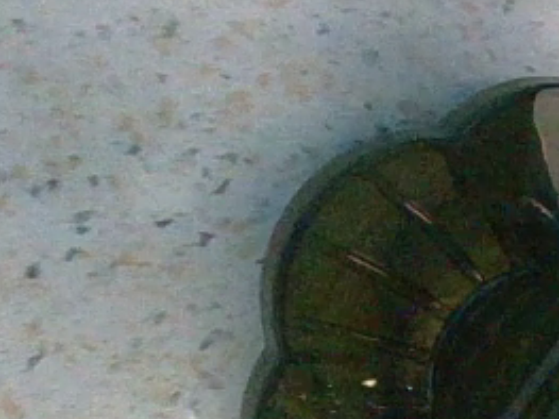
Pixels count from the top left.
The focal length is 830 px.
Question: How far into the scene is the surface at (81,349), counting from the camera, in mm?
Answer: 139 mm

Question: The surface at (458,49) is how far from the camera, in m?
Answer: 0.146 m

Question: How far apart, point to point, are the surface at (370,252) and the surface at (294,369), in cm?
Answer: 2.2 cm

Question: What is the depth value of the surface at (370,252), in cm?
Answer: 13.0 cm

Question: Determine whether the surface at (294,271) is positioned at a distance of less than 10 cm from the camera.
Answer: no

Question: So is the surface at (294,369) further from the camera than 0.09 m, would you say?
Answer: yes

